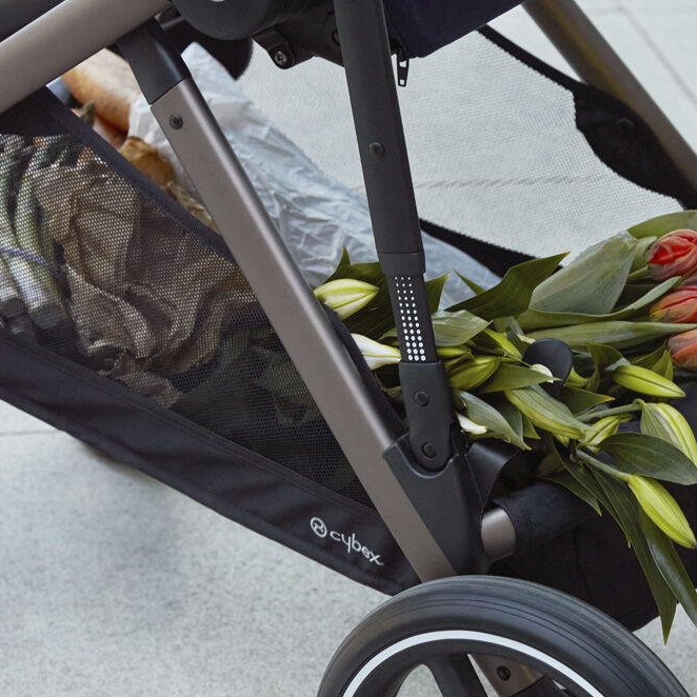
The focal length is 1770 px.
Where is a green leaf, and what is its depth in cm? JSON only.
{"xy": [639, 545], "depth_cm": 126.8}
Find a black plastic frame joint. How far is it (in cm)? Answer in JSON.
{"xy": [444, 504], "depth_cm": 124.6}
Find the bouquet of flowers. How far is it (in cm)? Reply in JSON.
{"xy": [611, 372], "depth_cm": 134.4}
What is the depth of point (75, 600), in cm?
170.2
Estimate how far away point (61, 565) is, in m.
1.752
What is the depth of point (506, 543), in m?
1.244
